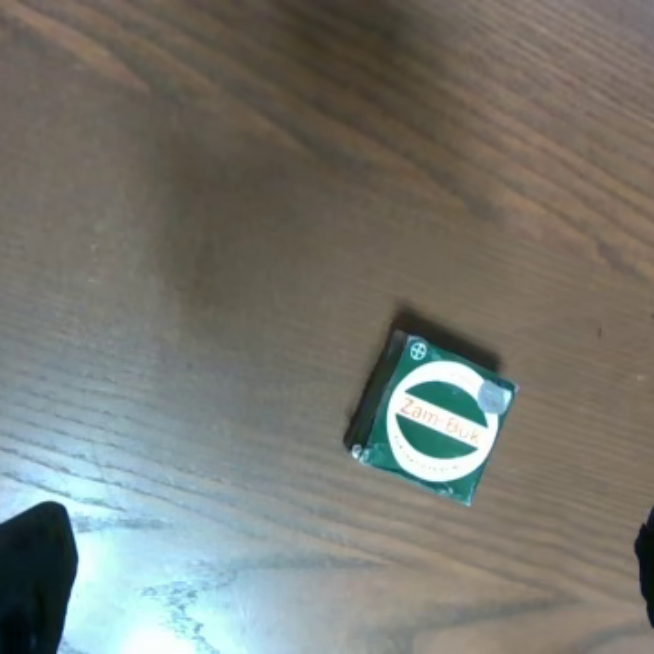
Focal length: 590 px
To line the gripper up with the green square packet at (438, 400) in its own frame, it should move 4.0 centimeters right and 7.6 centimeters down.
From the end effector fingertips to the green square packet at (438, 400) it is 17.9 centimeters.
